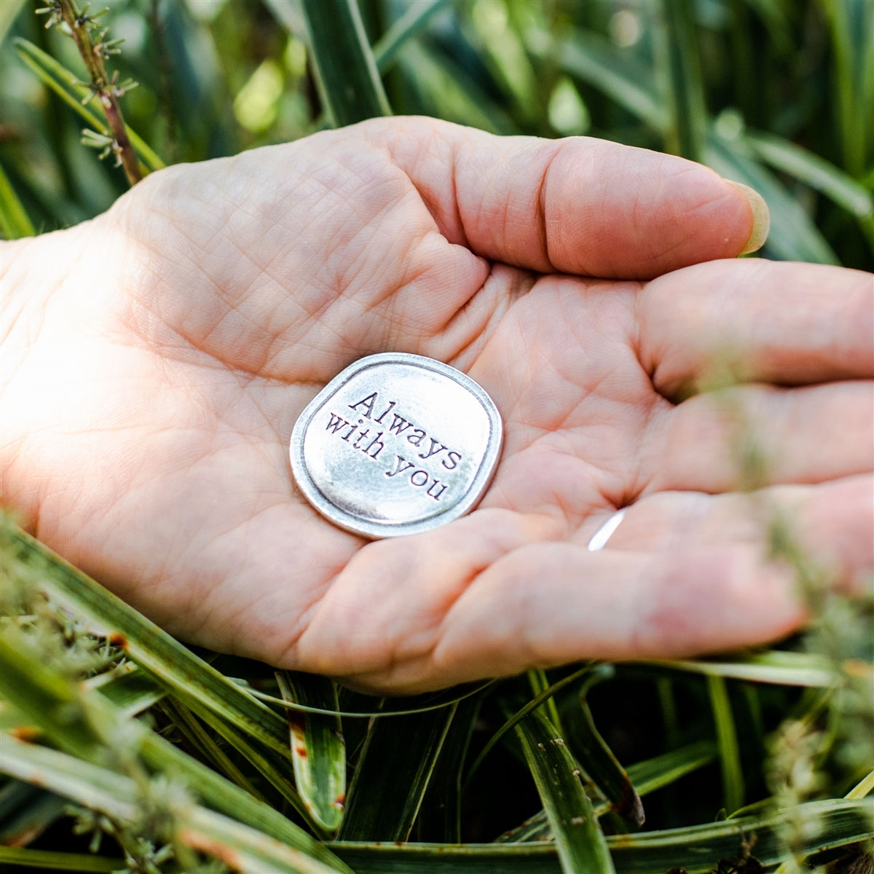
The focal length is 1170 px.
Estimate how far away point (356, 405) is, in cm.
17.0
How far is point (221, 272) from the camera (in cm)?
17.2
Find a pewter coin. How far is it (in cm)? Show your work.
Location: (396, 445)
Opposite edges: (293, 469), (499, 422)
Size in the image = sqrt((499 - 293)^2 + (469 - 422)^2) = 211 px
True size: about 3.0 cm
Distance = focal length * true size / size in the image = 1170 * 3.0 / 211 = 16.6 cm
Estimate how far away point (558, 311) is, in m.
0.169
